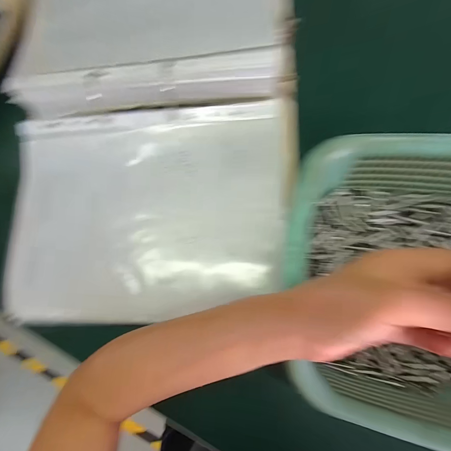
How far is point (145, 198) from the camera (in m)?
0.27
